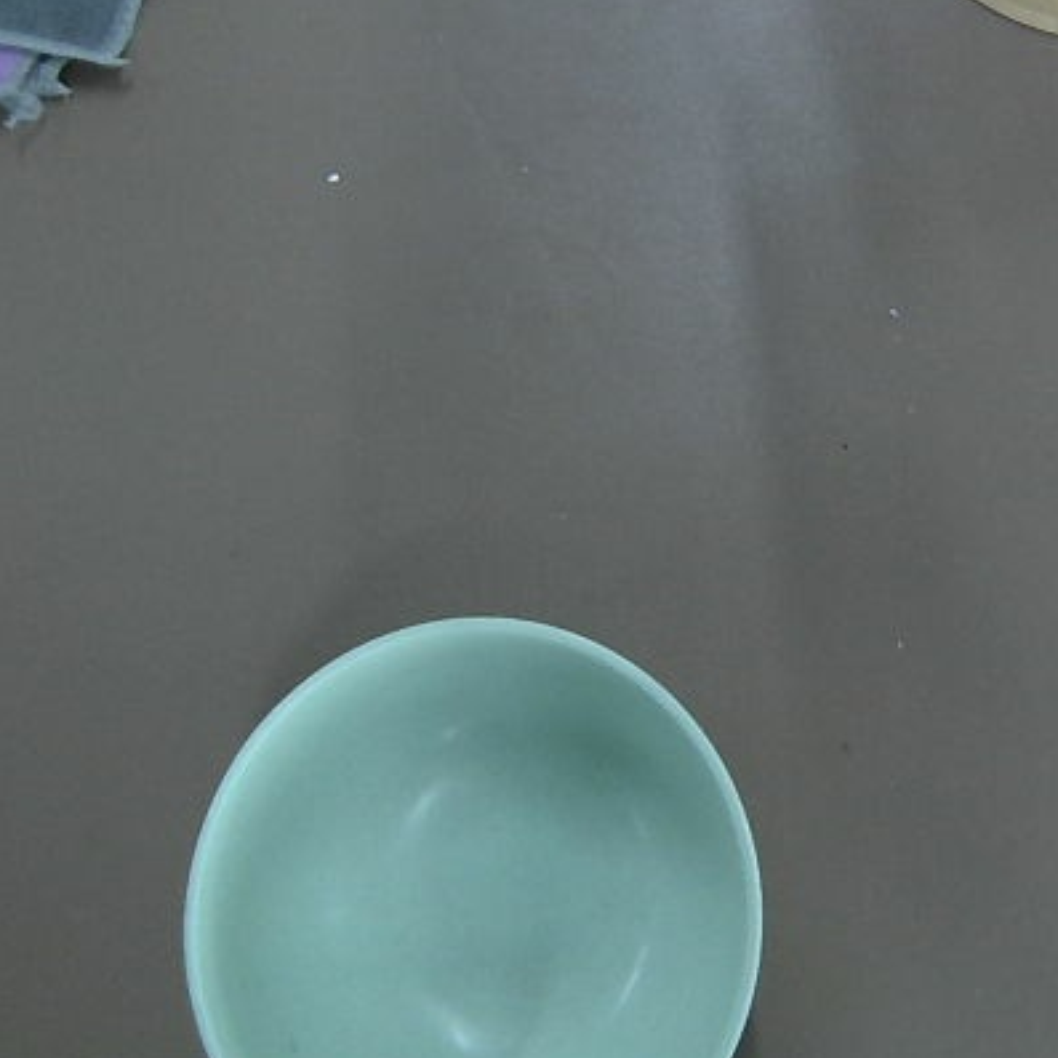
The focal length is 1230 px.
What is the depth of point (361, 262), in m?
0.39
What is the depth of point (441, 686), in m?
0.32
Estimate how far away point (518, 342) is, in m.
0.38
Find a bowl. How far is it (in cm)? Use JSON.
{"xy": [478, 875], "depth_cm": 33.7}
